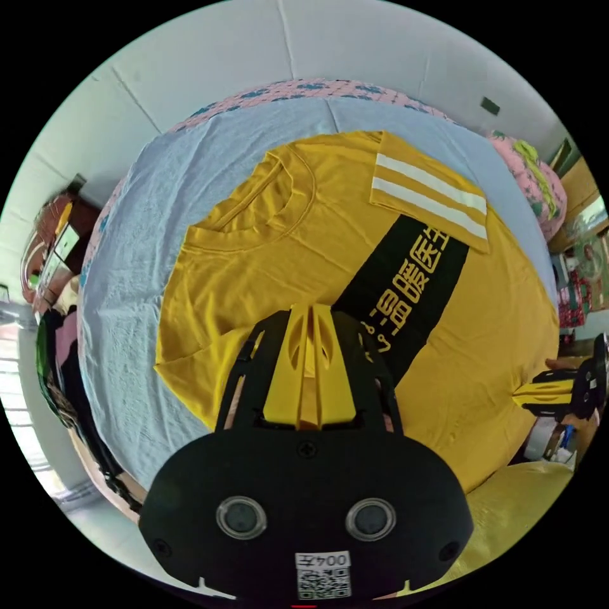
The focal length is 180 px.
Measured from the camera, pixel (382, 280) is 19.8cm away.
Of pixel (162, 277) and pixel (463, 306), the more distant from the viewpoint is pixel (162, 277).
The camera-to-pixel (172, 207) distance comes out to 24.1cm.
